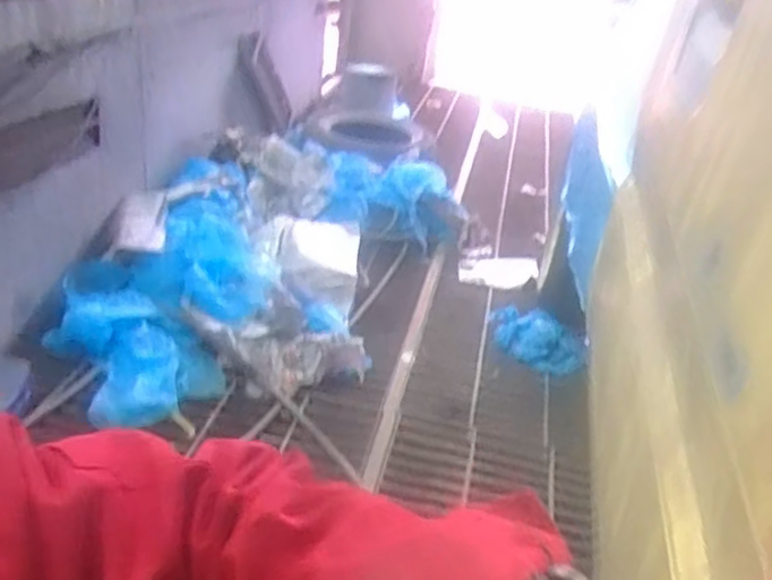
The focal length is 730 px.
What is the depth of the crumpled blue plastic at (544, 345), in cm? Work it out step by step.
Edge pixels: (493, 311), (581, 368)
True span ≈ 28.3 cm
Span in the image = √((581 − 493)² + (368 − 311)²) = 105 px
Distance = focal length × true span / span in the image = 730 × 28.3 / 105 = 196.8 cm
